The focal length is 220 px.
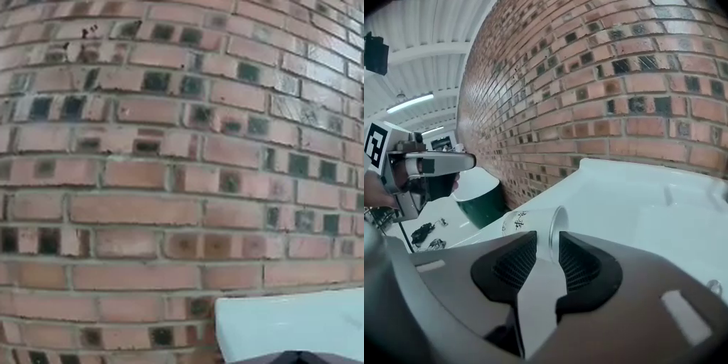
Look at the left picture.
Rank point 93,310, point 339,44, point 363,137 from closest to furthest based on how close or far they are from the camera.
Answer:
1. point 93,310
2. point 363,137
3. point 339,44

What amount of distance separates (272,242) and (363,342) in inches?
10.71

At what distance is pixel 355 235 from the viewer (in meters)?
0.407

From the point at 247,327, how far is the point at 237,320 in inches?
1.06

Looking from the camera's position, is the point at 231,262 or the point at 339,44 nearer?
the point at 231,262

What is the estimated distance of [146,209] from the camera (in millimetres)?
432

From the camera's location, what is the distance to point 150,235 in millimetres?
425

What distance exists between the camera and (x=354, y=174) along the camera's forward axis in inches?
17.00

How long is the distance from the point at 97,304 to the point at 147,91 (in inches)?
15.81

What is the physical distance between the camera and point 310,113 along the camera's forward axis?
45.5 cm

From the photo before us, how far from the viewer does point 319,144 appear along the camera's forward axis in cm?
44.3

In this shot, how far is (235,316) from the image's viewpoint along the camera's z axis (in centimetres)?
35.3

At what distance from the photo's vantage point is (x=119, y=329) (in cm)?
40.1

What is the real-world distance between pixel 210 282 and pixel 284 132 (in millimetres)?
346

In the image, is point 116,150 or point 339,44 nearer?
point 116,150

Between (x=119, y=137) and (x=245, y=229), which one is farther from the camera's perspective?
(x=119, y=137)

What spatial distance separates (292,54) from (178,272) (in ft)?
1.784

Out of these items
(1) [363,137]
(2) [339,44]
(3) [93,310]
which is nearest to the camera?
(3) [93,310]

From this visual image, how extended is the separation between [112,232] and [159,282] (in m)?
0.123

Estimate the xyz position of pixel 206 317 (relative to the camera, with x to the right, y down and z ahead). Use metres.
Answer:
(0.028, 0.262, 0.396)

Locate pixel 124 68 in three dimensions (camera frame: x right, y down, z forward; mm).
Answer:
(-126, -222, 476)

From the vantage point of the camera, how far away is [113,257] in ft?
1.383

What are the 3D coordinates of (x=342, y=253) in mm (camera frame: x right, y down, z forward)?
(363, 157, 403)
